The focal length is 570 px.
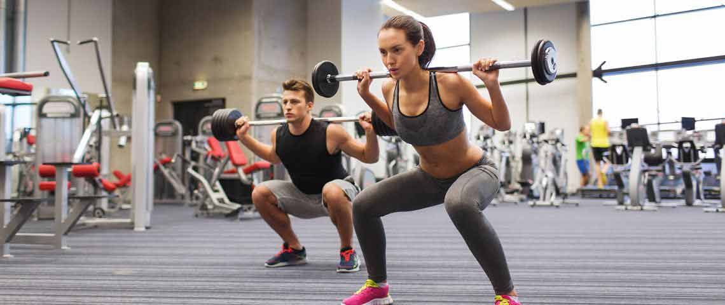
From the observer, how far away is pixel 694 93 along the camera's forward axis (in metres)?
10.2

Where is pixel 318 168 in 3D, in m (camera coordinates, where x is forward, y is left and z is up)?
(2.67, 0.21, -0.08)

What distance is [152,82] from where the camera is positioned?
4641 mm

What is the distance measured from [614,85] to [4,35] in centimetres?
1021

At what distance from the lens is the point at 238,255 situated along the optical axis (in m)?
3.12

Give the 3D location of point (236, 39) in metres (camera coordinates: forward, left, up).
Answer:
(10.00, 2.22, 2.01)

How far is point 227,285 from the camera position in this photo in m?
2.25

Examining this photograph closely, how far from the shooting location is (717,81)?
10008 mm

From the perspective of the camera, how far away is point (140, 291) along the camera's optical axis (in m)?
2.13

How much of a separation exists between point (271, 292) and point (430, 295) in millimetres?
584

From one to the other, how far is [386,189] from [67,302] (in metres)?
1.18

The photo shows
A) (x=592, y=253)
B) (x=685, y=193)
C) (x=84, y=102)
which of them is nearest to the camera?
(x=592, y=253)

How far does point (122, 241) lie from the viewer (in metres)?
3.85

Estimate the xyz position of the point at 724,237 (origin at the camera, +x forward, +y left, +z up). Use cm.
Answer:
(365, -233, -55)

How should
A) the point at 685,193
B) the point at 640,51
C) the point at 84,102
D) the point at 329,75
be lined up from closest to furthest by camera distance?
1. the point at 329,75
2. the point at 84,102
3. the point at 685,193
4. the point at 640,51

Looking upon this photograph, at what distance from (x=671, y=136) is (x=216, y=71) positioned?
7.35 metres

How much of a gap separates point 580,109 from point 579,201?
360cm

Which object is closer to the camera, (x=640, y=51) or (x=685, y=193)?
(x=685, y=193)

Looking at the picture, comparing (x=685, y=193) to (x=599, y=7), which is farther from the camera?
(x=599, y=7)

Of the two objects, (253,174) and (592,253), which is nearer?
(592,253)

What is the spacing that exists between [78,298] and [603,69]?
11029 millimetres

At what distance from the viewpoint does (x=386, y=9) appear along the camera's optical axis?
38.5 feet

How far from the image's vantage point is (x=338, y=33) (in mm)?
10273
